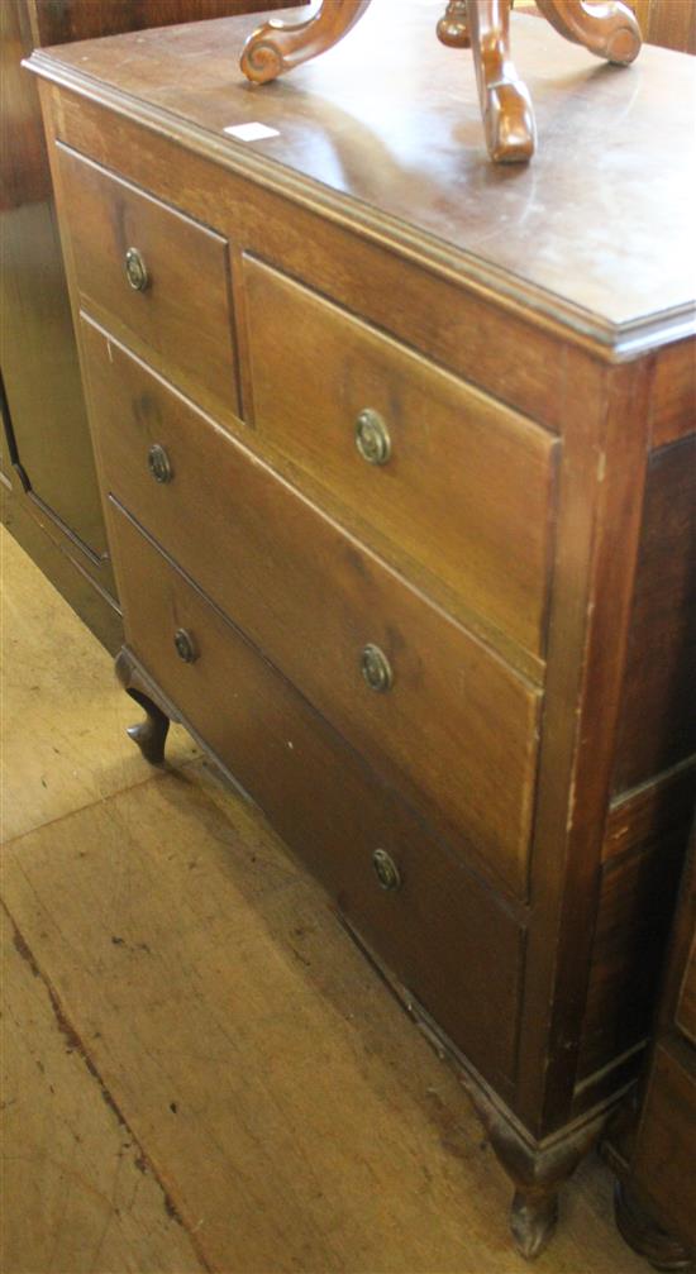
**Question:** Any idea how wide the wooden leg foot at pixel column 533, row 1168 is? Give it in m.
**Answer:** 0.09 m

**Question:** In the real world, how long is the wooden leg foot at pixel column 533, row 1168? Give it in m.
**Answer:** 0.18 m

**Question:** In this picture, how far from the camera is the wooden leg foot at pixel column 533, row 1168? Give it in m.
**Answer:** 1.82 m

